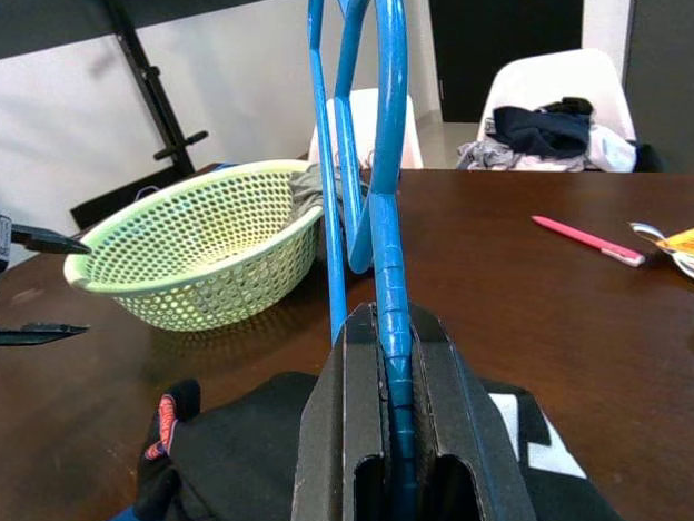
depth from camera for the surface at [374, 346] About 8.5 centimetres.
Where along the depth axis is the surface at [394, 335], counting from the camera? About 8.6 centimetres.
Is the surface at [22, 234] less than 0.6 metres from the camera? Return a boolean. True
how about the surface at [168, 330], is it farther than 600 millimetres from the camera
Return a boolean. False
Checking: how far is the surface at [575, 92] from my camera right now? About 101.1 centimetres.
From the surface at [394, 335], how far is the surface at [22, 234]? About 39.9 centimetres.
